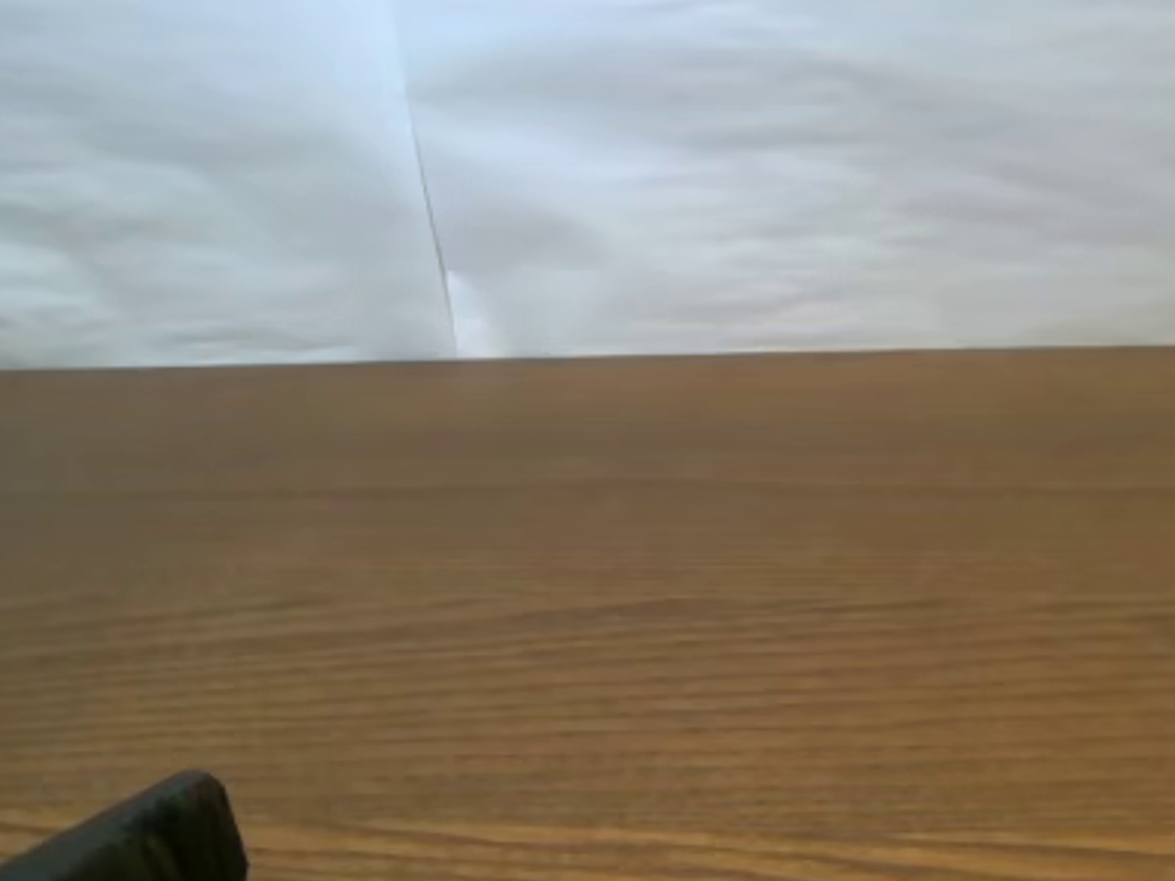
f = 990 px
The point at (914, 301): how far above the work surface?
approx. 0.032 m

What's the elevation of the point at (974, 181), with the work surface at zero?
approx. 0.105 m

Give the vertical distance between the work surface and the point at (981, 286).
approx. 0.041 m

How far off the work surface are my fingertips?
approx. 0.171 m

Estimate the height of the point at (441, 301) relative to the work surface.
approx. 0.042 m

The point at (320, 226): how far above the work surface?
approx. 0.094 m

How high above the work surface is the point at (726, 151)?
approx. 0.128 m

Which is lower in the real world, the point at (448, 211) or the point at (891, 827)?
the point at (891, 827)

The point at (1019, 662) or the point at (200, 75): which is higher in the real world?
the point at (200, 75)

